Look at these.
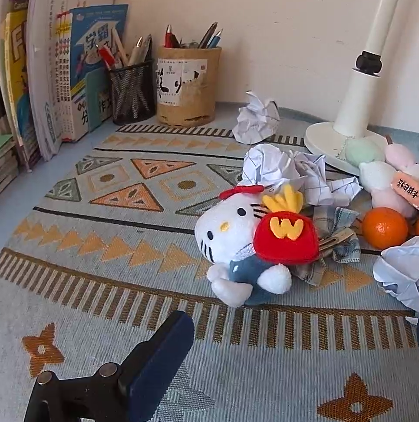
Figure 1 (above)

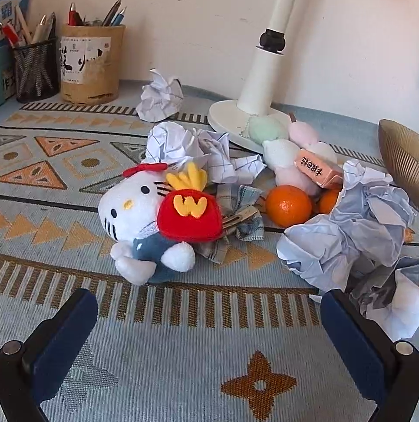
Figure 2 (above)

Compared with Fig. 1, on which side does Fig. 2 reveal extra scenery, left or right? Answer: right
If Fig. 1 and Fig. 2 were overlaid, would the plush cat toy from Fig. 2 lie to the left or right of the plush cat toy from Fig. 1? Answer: left
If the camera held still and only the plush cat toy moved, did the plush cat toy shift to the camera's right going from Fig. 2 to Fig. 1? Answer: yes
